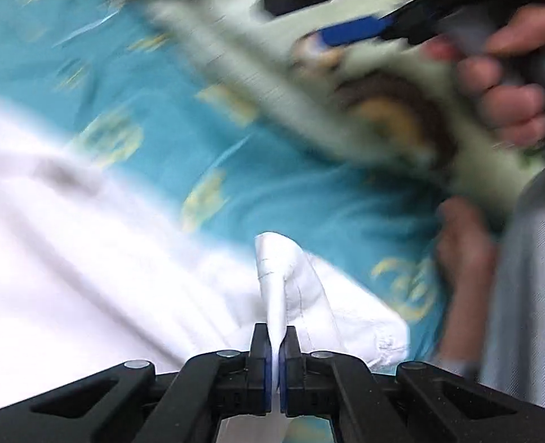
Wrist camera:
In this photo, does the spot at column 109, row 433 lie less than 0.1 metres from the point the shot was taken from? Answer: yep
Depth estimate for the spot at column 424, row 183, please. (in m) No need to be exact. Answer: The depth is 0.36 metres.
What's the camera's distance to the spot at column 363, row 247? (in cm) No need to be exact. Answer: I'd say 29 centimetres.
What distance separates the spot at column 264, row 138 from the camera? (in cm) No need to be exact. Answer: About 34 centimetres.
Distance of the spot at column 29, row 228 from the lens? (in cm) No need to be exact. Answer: Estimated at 22 centimetres.
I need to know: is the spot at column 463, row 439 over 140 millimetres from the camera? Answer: nope
